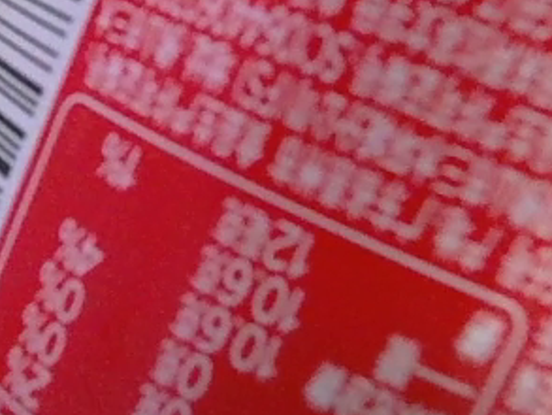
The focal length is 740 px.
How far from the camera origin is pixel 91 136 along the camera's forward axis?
0.180 ft

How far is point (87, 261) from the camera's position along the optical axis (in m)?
0.054

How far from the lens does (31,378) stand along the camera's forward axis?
56 mm

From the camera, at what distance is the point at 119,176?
0.054m

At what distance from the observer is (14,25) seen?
6.2 cm

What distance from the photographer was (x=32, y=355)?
5.6 cm

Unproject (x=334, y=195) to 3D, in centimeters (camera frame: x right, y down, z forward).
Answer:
(0.4, -0.1, 5.1)

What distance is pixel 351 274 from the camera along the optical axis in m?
0.051

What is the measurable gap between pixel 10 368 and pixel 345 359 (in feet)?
0.084

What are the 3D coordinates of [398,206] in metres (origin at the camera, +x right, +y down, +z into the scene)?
(0.008, 0.000, 0.051)

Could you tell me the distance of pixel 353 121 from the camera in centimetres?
5.0

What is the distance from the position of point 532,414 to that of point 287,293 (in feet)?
0.059

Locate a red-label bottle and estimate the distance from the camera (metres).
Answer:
(353,132), 0.050 metres

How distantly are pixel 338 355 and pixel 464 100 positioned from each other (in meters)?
0.019

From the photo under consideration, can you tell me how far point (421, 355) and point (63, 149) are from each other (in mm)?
30
